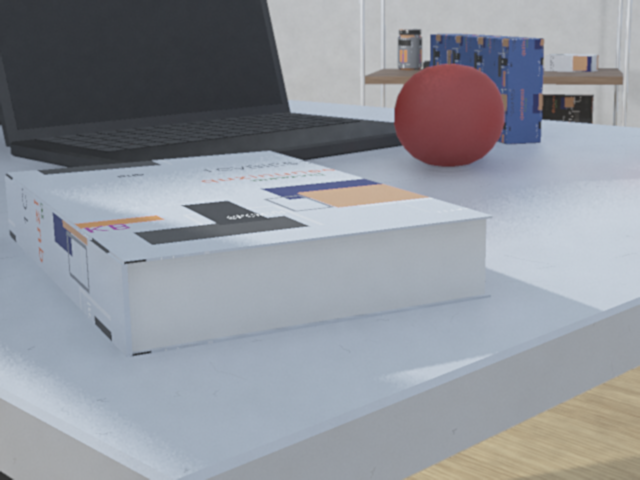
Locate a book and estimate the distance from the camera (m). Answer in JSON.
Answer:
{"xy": [239, 246], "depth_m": 0.361}

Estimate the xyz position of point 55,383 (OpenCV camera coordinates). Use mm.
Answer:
(-84, 45, 326)

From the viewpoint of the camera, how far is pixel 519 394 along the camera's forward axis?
0.358 metres

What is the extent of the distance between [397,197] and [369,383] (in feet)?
0.467

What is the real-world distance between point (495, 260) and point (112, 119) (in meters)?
0.509

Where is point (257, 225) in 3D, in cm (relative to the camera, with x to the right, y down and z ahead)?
(-2.4, -0.6, 39.5)

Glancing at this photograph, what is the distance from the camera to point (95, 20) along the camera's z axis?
35.31 inches

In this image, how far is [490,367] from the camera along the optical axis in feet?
1.125

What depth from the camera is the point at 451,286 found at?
40.6 centimetres

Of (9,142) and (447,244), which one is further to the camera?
(9,142)

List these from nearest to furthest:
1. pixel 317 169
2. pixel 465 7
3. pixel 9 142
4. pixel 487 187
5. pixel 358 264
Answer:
pixel 358 264
pixel 317 169
pixel 487 187
pixel 9 142
pixel 465 7

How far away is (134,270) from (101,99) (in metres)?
0.574

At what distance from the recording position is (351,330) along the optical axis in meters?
0.374

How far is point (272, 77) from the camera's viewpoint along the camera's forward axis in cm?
102.0

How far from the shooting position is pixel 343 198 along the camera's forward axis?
1.468 ft

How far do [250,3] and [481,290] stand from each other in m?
0.665

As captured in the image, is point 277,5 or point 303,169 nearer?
point 303,169

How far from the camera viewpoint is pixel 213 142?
80.7 cm
